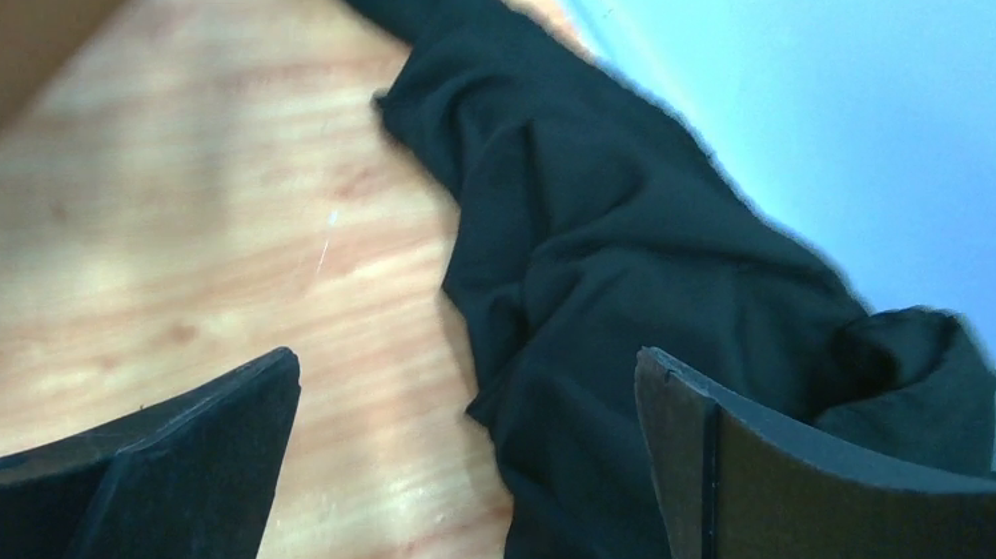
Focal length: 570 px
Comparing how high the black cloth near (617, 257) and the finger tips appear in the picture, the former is higher.
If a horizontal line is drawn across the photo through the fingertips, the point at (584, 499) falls below it.
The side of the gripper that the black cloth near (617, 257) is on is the right.
